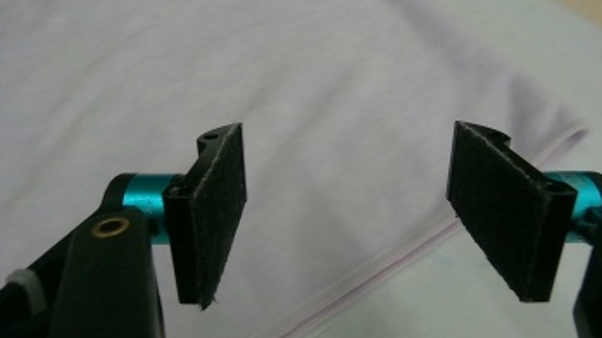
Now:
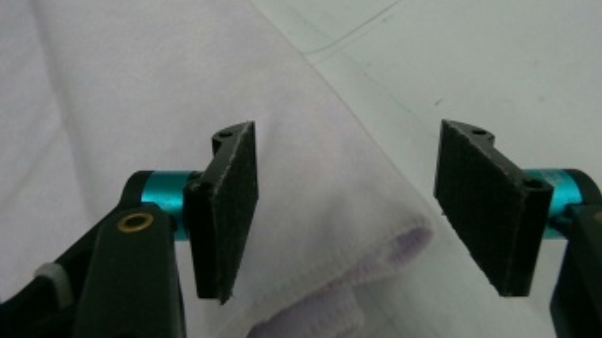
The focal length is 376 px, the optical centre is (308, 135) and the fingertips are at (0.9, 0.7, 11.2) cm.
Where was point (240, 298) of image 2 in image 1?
[224, 303]
